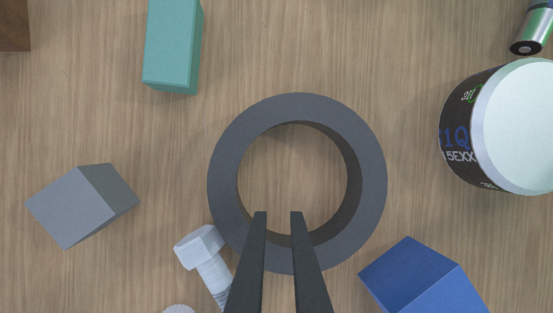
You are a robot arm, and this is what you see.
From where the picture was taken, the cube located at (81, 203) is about 5.1 inches away.
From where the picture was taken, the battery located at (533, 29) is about 6.7 inches away.
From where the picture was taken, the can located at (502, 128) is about 5.9 inches away.
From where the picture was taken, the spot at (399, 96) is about 7.0 inches away.
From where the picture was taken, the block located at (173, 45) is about 5.5 inches away.
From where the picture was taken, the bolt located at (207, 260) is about 5.6 inches away.
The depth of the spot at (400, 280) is 6.0 inches.
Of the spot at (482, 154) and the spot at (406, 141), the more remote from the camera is the spot at (406, 141).
